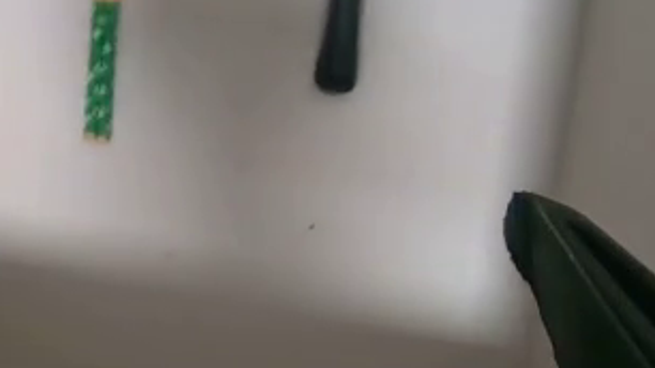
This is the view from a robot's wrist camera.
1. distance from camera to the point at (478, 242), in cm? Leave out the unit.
37.3
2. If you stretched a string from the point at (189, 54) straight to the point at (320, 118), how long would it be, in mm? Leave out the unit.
76
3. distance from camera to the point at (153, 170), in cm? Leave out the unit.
35.7
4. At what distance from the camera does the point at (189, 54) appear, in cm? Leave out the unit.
36.5
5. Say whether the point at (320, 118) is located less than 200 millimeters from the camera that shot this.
no
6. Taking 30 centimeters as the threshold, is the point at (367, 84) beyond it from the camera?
yes
